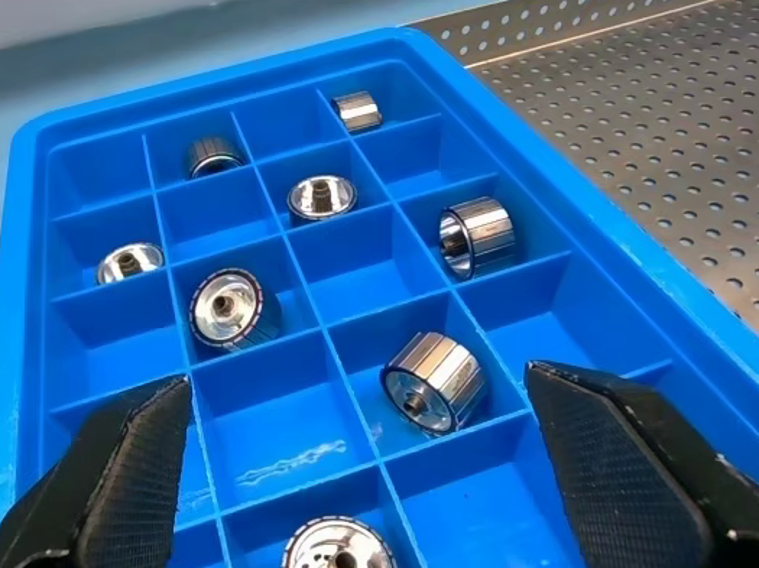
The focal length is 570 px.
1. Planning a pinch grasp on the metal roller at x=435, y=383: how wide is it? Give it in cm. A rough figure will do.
Around 3 cm across.
